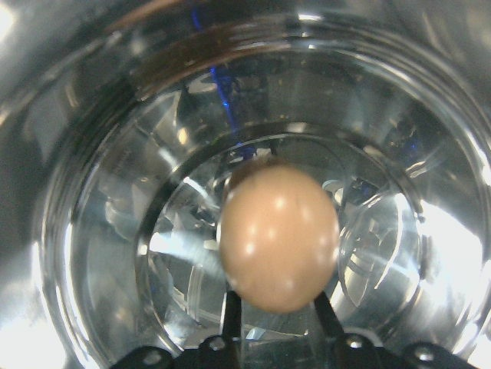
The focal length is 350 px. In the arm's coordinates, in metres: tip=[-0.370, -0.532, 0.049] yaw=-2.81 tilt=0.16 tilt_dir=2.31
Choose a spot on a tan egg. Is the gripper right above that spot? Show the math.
Tan egg: at (280, 234)
Going straight down, the gripper lands at: (275, 313)
Gap right in the picture ~ 0.001 m
Gap up in the picture ~ 0.038 m
Picture right, in the arm's axes = (cos(yaw), sin(yaw)) = (cos(-2.81), sin(-2.81)) = (-0.946, -0.326)
Picture up, in the arm's axes = (-sin(yaw), cos(yaw)) = (0.326, -0.946)
Move = gap right * picture right + gap up * picture up = 0.001 * (-0.946, -0.326) + 0.038 * (0.326, -0.946) = (0.011, -0.036) m
Target = tip + move = (-0.370, -0.532) + (0.011, -0.036) = (-0.359, -0.568) m
Distance to move = sqrt(0.011**2 + (-0.036)**2) = 0.038 m
Lined up (within 0.02 m)? 0.038 >= 0.02, so no
